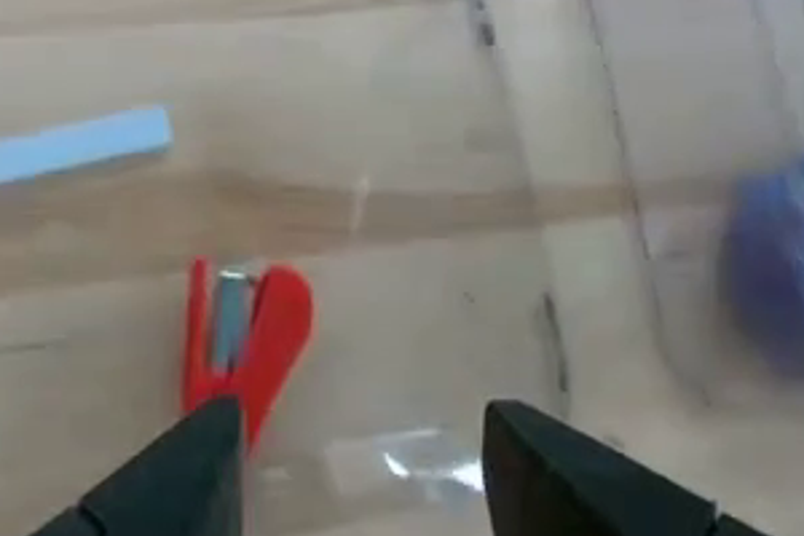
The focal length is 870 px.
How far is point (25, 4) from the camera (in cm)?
19.8
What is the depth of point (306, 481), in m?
0.197
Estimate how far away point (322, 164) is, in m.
0.209
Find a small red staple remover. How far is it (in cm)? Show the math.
Position in the image: (247, 314)
Endpoints: (185, 351), (295, 361)
Apparent size = sqrt((295 - 185)**2 + (361 - 351)**2) = 110 px
Actual size ~ 2.5 cm
Depth = focal length * actual size / apparent size = 870 * 2.5 / 110 = 19.8 cm
